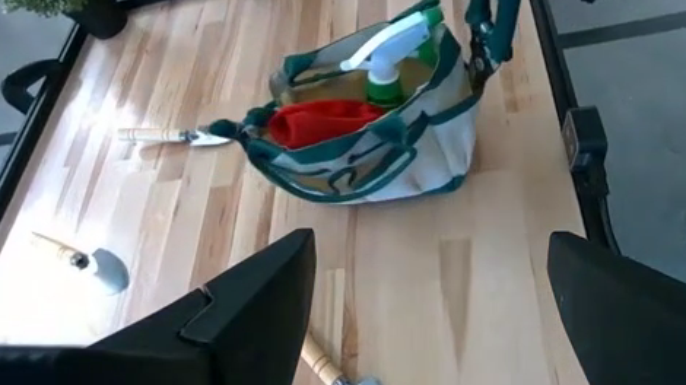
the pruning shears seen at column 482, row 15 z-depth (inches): 12.6
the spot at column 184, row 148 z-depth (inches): 24.9
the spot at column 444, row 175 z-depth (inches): 16.6
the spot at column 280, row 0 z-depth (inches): 28.4
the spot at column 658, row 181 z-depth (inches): 47.6
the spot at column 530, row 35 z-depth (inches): 21.0
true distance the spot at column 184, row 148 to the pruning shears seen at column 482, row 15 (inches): 17.3
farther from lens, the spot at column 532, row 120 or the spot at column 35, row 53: spot at column 35, row 53
